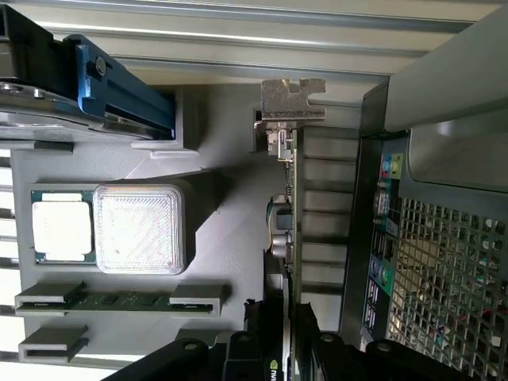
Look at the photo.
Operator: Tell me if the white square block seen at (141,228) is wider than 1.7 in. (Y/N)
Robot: N
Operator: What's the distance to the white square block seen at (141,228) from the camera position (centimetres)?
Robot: 9.1 cm
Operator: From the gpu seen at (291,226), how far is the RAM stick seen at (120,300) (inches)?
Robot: 6.6 in
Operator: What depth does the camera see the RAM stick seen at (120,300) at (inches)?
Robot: 9.2 in
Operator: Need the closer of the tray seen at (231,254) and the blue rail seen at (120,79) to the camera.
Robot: The blue rail
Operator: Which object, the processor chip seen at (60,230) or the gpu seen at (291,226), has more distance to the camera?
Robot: The processor chip
